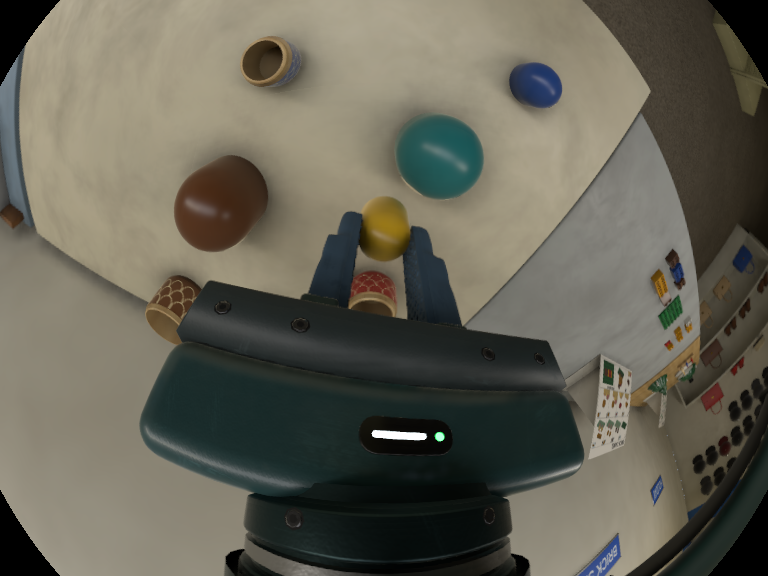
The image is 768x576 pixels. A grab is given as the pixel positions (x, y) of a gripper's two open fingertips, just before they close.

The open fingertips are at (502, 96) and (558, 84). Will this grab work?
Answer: Yes

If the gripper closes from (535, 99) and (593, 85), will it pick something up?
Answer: No

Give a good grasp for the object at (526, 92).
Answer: [[525, 51], [533, 118]]

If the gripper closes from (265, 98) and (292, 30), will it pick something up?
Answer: Yes

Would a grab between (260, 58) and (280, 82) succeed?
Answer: No

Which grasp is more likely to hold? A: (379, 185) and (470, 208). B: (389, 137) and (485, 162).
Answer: B

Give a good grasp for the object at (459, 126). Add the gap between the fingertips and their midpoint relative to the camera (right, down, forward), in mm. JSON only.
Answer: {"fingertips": [[396, 189], [482, 122]], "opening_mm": 90, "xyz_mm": [43, -104, 184]}

